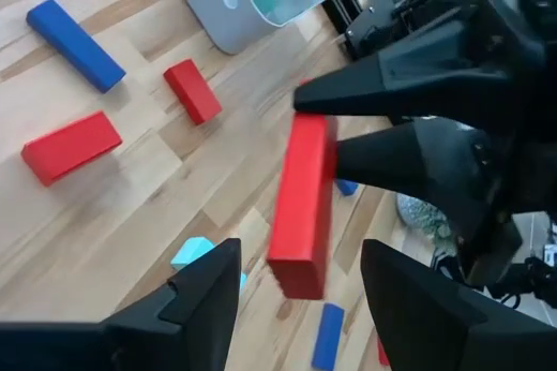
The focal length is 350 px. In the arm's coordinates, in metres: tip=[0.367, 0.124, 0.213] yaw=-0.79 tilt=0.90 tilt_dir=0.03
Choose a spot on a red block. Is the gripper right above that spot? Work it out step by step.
Red block: pixel (303, 204)
Going straight down, the gripper lands at: (307, 256)
Error right in the image ~ 0.002 m
Error up in the image ~ 0.018 m
Image right, in the arm's axes = (cos(yaw), sin(yaw)) = (cos(-0.79), sin(-0.79)) = (0.704, -0.710)
Image up, in the arm's axes = (-sin(yaw), cos(yaw)) = (0.710, 0.704)
Move = error right * image right + error up * image up = 0.002 * (0.704, -0.710) + 0.018 * (0.710, 0.704) = (0.014, 0.011) m
New position = tip + move = (0.367, 0.124) + (0.014, 0.011) = (0.381, 0.135) m
Length of the move = sqrt(0.014**2 + 0.011**2) = 0.018 m
Lined up (within 0.02 m)? 0.018 < 0.02, so yes
